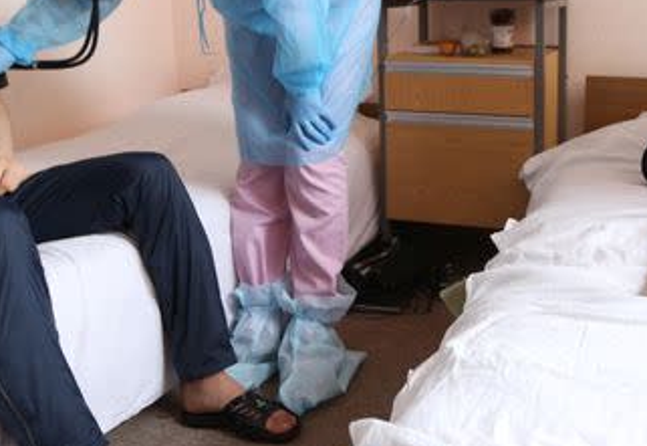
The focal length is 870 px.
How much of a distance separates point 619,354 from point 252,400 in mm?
904

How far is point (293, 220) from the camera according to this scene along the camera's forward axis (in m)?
1.88

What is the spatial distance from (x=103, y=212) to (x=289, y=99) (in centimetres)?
41

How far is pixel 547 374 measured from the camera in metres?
0.95

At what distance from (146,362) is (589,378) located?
0.96 metres

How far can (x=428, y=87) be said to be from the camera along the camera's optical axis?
2298 millimetres

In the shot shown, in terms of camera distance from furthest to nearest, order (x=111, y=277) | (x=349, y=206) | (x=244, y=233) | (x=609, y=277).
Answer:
(x=349, y=206)
(x=244, y=233)
(x=111, y=277)
(x=609, y=277)

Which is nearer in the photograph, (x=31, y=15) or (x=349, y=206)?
(x=31, y=15)

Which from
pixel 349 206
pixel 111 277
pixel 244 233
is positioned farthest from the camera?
pixel 349 206

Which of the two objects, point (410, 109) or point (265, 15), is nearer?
point (265, 15)

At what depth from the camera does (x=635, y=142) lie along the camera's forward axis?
1985mm

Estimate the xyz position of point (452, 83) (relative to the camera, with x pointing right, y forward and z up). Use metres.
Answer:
(0.34, 2.27, 0.37)

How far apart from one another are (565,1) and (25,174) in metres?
1.49

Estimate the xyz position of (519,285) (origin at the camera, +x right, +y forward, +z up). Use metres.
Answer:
(0.27, 1.20, -0.09)

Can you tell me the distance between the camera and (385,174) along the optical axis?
242 centimetres

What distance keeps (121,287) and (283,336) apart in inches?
17.3

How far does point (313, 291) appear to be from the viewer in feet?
6.21

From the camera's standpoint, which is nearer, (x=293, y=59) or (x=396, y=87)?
(x=293, y=59)

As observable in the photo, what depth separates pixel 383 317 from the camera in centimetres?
221

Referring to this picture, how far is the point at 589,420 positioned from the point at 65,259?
981 mm

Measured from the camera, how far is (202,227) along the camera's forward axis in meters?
1.69

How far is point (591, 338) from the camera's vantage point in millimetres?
1020

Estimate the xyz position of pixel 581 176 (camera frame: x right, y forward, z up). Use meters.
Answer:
(0.54, 1.77, 0.09)
